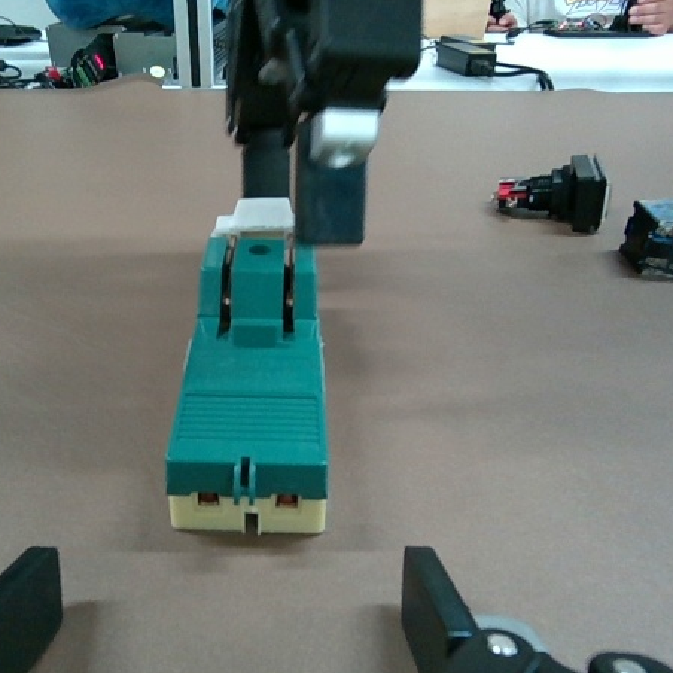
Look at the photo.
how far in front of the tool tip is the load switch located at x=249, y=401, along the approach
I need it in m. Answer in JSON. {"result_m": 0.007}
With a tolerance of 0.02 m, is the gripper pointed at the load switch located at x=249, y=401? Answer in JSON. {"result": false}
